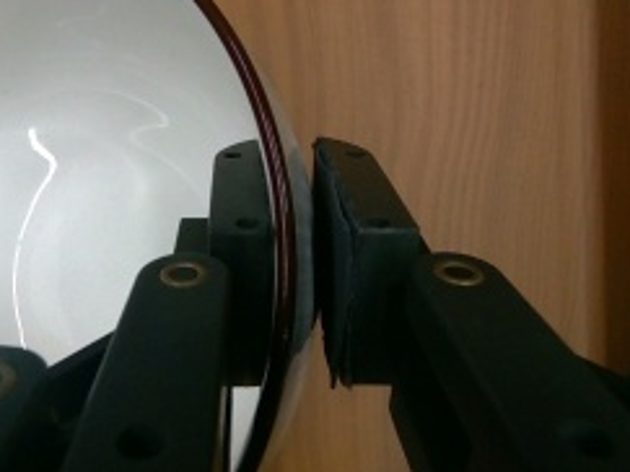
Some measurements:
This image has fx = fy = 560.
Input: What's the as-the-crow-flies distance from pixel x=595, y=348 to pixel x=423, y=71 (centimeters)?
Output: Roughly 8.8 centimeters.
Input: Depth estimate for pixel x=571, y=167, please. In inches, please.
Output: 6.3 inches, roughly.
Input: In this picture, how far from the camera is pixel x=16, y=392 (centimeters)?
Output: I'd estimate 5.5 centimeters.
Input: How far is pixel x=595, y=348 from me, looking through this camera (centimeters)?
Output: That's 16.0 centimeters.
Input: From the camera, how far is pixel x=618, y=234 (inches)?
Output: Pixel x=618, y=234 sits about 6.2 inches away.
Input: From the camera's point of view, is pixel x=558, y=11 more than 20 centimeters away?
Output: No
